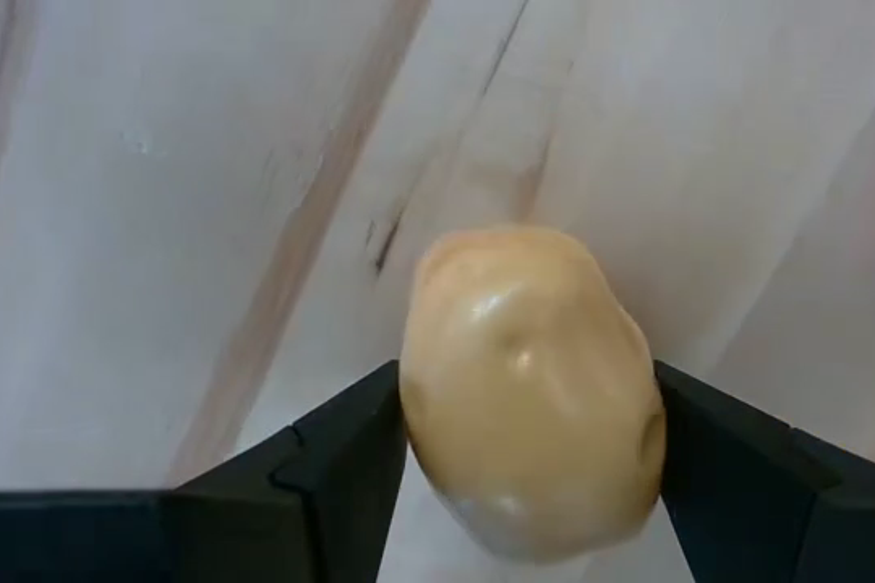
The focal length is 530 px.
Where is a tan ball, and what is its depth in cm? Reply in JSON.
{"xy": [532, 399], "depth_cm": 8.1}
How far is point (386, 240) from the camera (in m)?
0.106
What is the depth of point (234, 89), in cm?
9.8
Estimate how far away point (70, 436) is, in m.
0.114
